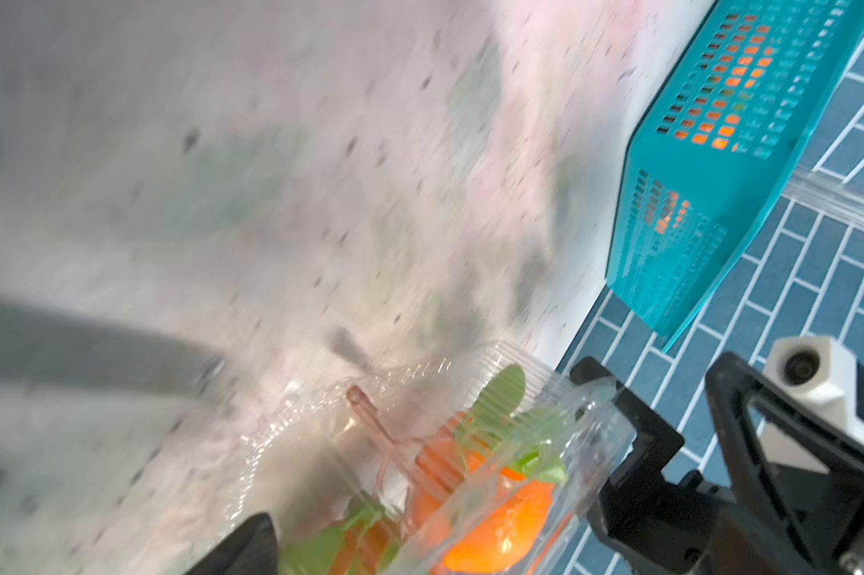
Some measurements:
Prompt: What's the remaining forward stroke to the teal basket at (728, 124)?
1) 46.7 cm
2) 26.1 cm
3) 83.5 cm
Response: 2

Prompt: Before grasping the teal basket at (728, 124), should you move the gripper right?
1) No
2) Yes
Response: 2

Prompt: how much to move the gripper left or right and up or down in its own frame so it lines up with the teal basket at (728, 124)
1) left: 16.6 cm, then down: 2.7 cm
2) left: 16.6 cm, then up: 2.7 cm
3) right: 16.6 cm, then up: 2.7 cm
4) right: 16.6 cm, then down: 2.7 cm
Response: 3

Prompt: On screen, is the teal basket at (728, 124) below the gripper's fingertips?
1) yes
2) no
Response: 2

